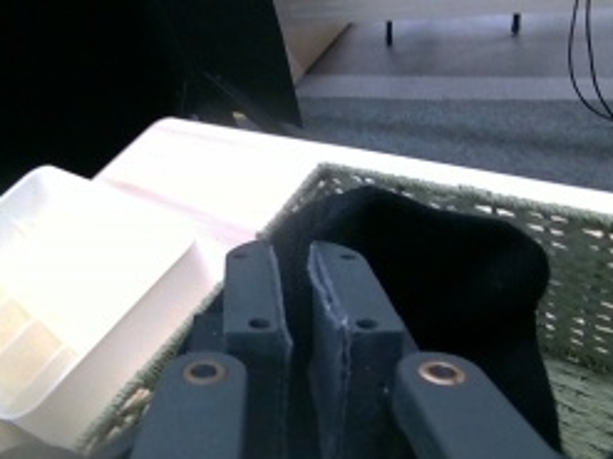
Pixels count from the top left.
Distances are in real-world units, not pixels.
Q: distance between the point at (442, 385) and the point at (276, 440)? Tell me briefly.

Approximately 2.8 cm.

Could you tell me how far apart the point at (343, 227) and the point at (497, 6) really are? Tell me briefly.

Just about 148.7 cm.

Figure out whether the point at (442, 385) or the point at (343, 227) is nearer the camera. Answer in a sentence.

The nearer one is the point at (442, 385).

how far apart the point at (160, 264) and the point at (55, 390)
Answer in a sentence.

My estimate is 14.6 cm.

is the camera less than 54 cm away from the point at (55, 390)

yes

How much more depth does the point at (497, 6) have than the point at (276, 440)? Tell me briefly.

Something like 135.9 cm.

What's the distance to the point at (160, 264) from the camera position? Tell me briefly.

Depth: 45.6 cm.

